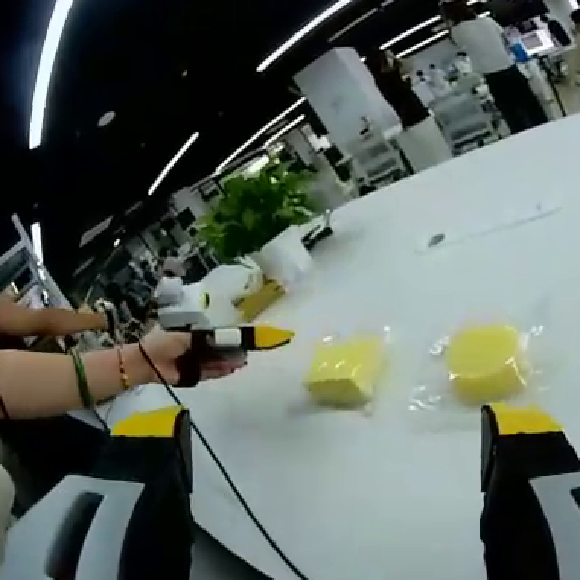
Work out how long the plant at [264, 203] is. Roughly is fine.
about 34 centimeters

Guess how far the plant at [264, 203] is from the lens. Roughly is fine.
about 82 centimeters

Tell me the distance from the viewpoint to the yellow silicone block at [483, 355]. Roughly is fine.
about 27 centimeters

